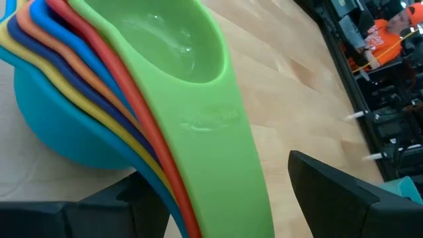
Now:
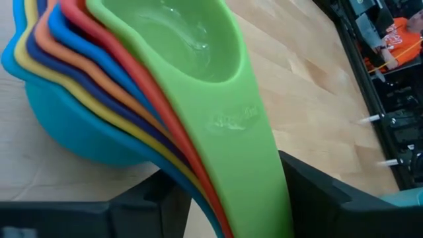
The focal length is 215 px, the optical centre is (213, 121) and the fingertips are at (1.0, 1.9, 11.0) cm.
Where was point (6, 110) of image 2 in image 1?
[0, 109]
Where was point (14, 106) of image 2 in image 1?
[7, 105]
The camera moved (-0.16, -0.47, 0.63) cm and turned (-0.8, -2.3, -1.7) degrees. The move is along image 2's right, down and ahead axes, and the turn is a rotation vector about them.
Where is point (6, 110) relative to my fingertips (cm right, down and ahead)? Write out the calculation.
Same point in image 1: (0, 109)
Lens distortion: small
Without the rotation = (0, 109) rotated by (0.8, 2.3, 1.7) degrees = (17, 101)
Shift in x = 17 − 6 = 11 px
Pixels from centre = 17 − 213 = -196 px
Depth = (focal length × move right − pixels from centre × move ahead) / shift = (215 × (-0.16) − (-196) × 0.63) / 11 = (-34.4 − (-123.48)) / 11 = 89.08 / 11 = 8.1 cm
Right of the camera = (x − centre x) × depth / focal length = (6 − 213) × 8.1 / 215 = -7.8 cm
Down from the camera = (y − centre y) × depth / focal length = (110 − 121) × 8.1 / 215 = -0.4 cm
From the fingertips = (right, down, depth) − fingertips = (-7.8, -0.4, 8.1) − (1.0, 1.9, 11.0) = (-8.8, -2.3, -2.9) cm
If I closed now, would that point be between the fingertips? no
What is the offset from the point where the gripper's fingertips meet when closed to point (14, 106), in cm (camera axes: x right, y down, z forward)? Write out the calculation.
Same point in image 1: (7, 105)
Lens distortion: small
Without the rotation = (7, 105) rotated by (0.8, 2.3, 1.7) degrees = (23, 97)
Shift in x = 23 − 14 = 9 px, too small to triangulate
Estimated depth ≈ 9.2 cm
Right of the camera = (x − centre x) × depth / focal length = (14 − 213) × 9.2 / 215 = -8.5 cm
Down from the camera = (y − centre y) × depth / focal length = (106 − 121) × 9.2 / 215 = -0.6 cm
From the fingertips = (right, down, depth) − fingertips = (-8.5, -0.6, 9.2) − (1.0, 1.9, 11.0) = (-9.5, -2.5, -1.8) cm
If I closed now, would that point be between the fingertips? no
